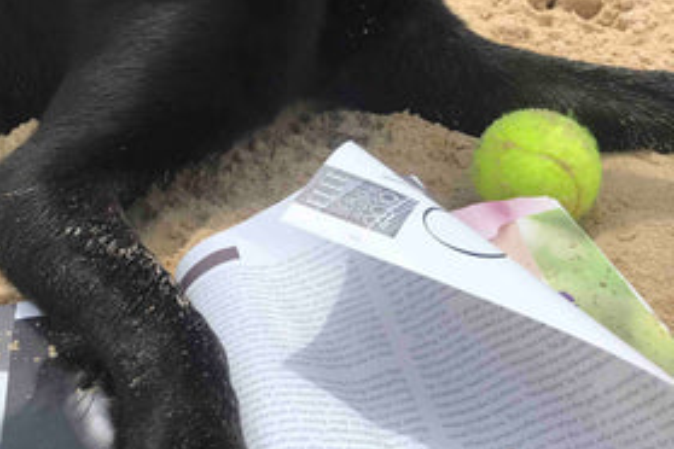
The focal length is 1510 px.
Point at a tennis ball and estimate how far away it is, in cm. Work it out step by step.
Pixel: (539, 160)
Edges: (477, 148), (600, 170)
Size in the image = sqrt((600 - 477)^2 + (170 - 148)^2) = 125 px
Physical size: about 6.6 cm
Depth = focal length * physical size / size in the image = 1510 * 6.6 / 125 = 79.7 cm
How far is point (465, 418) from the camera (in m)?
0.653
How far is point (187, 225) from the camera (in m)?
0.810
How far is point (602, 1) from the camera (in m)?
1.050
